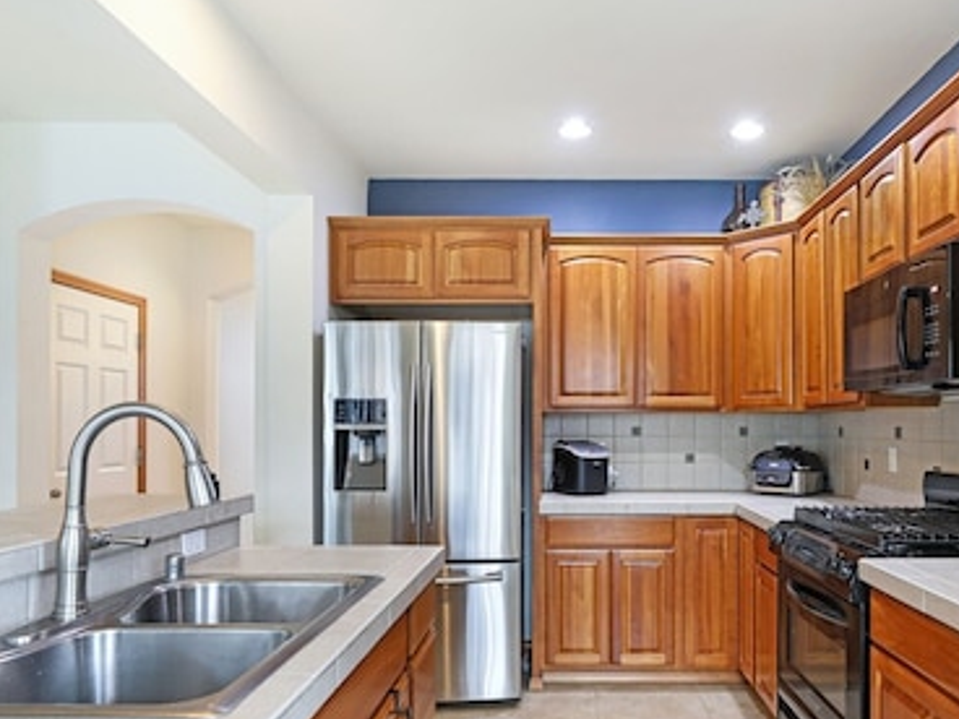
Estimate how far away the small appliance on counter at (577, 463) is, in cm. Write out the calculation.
Endpoints: (551, 467), (611, 467)
Real span ≈ 30.0 cm
Apparent span = 611 − 551 = 60 px
Focal length ≈ 710 px
Distance = focal length × real span / apparent span = 710 × 30.0 / 60 = 355.0 cm
